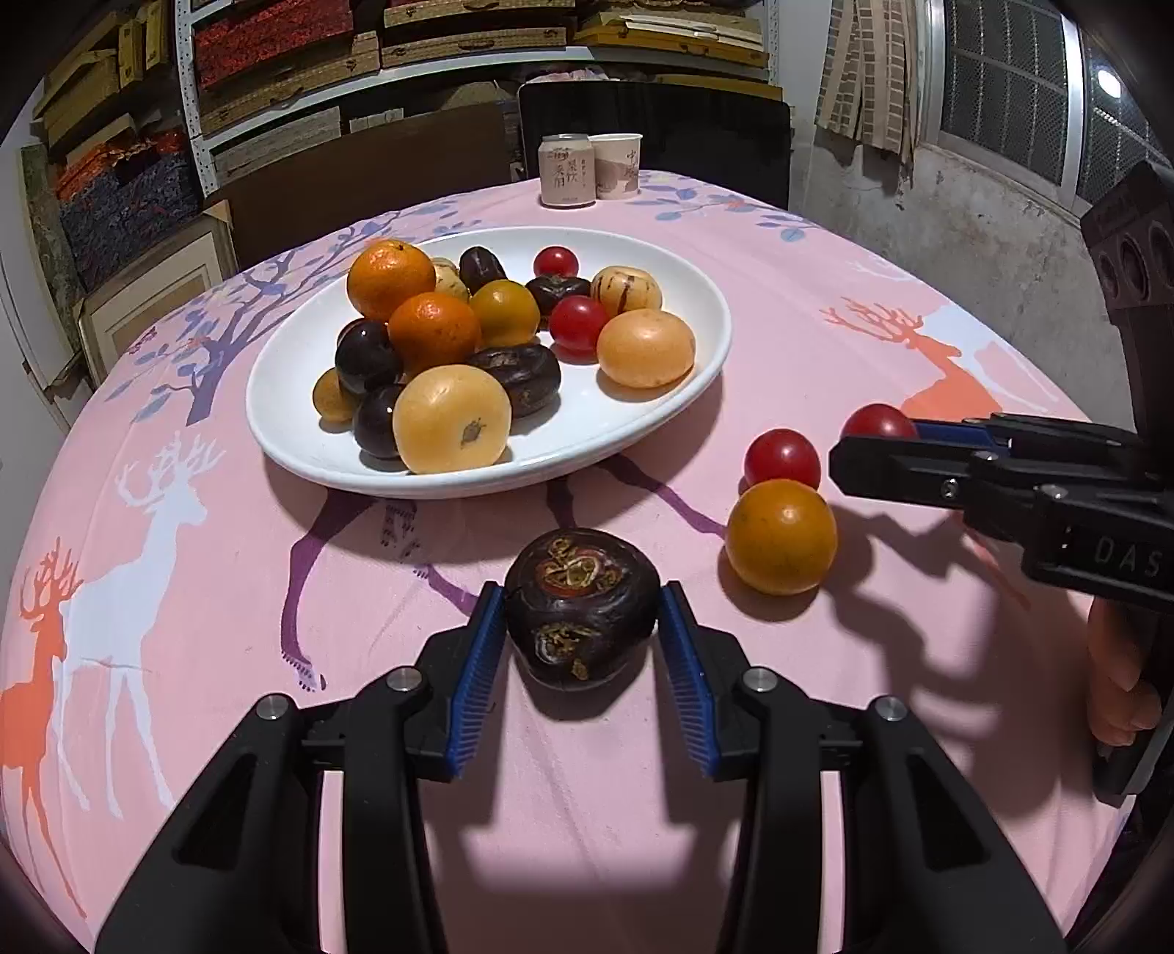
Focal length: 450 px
Prompt: Right or left: which direction should I push the orange-yellow fruit at (782,538) to close its gap with the photo's centre line?
Response: Left

Prompt: A gripper sweeps horizontally across the image from the left edge to the right edge. Which does it pass first, the dark fruit at (582,607) or the orange-yellow fruit at (782,538)?
Response: The dark fruit

